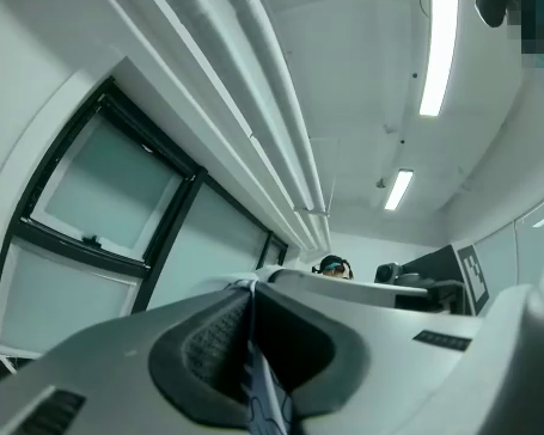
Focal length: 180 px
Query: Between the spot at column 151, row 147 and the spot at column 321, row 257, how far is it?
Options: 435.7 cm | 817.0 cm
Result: 435.7 cm
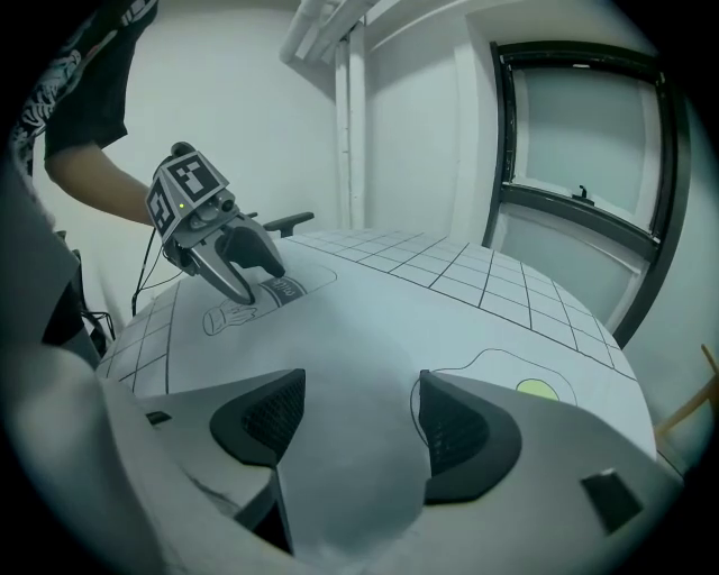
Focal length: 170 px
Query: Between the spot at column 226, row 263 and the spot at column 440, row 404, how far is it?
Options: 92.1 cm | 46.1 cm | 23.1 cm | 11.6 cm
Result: 23.1 cm
